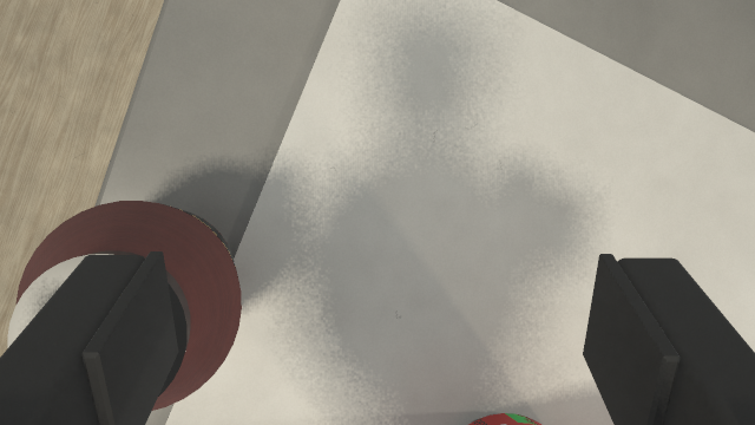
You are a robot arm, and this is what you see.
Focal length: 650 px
> How far past the fingertips, in the pointing direction, is the bottle?
[A] 3.5 cm
[B] 5.5 cm
[C] 8.8 cm
A
> How far past the fingertips, in the pointing direction, is the surface at 537,31?
[A] 11.9 cm
[B] 3.8 cm
[C] 21.0 cm
[D] 6.7 cm
C
> How far past the fingertips, in the pointing direction, is the surface at 496,233?
[A] 16.6 cm
[B] 11.6 cm
[C] 8.1 cm
A
> How far past the fingertips, in the pointing direction, is the surface at 237,183?
[A] 15.3 cm
[B] 8.7 cm
A
> Horizontal and vertical move so the jaws point at the surface at 537,31?
[A] 7.0 cm right, 0.8 cm up
[B] 7.0 cm left, 0.8 cm up
A
> In this picture, the bottle is left of the gripper or right?
[A] right
[B] left
B
> So is the surface at 237,183 left of the fingers, or right of them?
[A] right
[B] left
B
